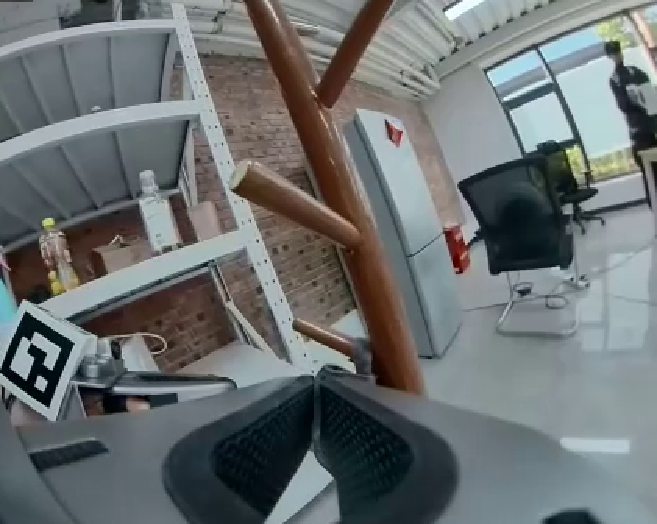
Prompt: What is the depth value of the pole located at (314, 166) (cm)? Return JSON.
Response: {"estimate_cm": 16.0}

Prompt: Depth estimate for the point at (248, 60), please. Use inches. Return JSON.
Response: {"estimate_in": 58.7}

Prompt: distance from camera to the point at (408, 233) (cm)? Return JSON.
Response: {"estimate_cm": 121.4}

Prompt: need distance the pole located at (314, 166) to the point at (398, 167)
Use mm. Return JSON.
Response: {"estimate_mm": 1278}

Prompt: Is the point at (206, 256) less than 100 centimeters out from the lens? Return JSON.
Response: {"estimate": true}

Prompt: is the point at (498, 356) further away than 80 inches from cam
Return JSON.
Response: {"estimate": false}

